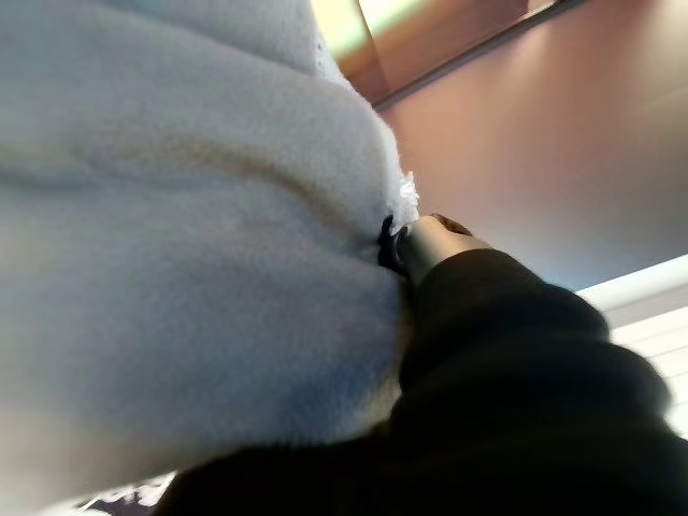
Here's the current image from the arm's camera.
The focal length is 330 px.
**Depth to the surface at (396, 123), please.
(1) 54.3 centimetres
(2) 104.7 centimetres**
(2) 104.7 centimetres

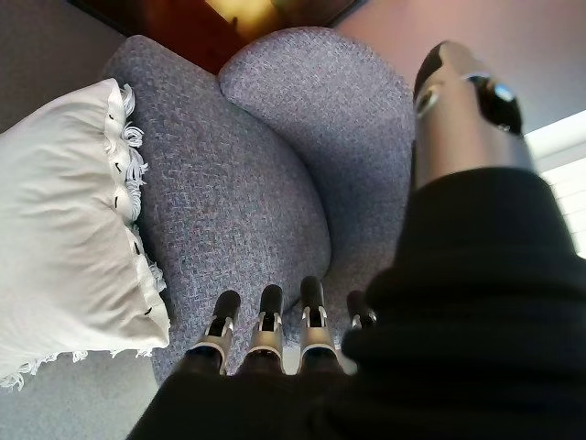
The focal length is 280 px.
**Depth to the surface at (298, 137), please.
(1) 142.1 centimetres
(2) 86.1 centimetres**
(2) 86.1 centimetres

